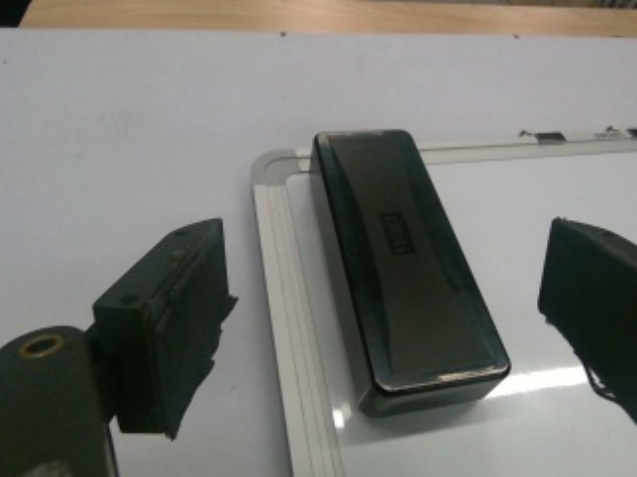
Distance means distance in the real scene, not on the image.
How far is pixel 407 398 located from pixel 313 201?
0.353 ft

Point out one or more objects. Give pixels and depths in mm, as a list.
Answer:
- eraser (401, 263): 163 mm

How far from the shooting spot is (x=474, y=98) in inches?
11.99

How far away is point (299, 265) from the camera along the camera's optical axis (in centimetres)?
19.2

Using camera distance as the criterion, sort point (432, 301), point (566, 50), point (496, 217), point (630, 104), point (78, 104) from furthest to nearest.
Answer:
point (566, 50) → point (630, 104) → point (78, 104) → point (496, 217) → point (432, 301)

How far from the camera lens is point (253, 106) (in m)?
0.276

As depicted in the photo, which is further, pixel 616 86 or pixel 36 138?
pixel 616 86

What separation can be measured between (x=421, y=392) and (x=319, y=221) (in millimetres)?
92

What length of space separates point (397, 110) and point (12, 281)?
23.2 cm

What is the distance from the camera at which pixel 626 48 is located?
14.85 inches

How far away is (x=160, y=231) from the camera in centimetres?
21.1

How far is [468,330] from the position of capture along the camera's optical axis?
148mm

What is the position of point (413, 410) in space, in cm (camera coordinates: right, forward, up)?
(3.4, 15.1, -6.1)

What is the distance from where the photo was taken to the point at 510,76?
0.327 metres

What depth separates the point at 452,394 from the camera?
5.72 inches

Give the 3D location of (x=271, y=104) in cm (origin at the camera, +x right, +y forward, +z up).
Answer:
(-3.0, 27.9, 8.6)

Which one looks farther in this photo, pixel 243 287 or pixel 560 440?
pixel 243 287

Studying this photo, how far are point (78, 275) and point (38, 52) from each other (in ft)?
0.615
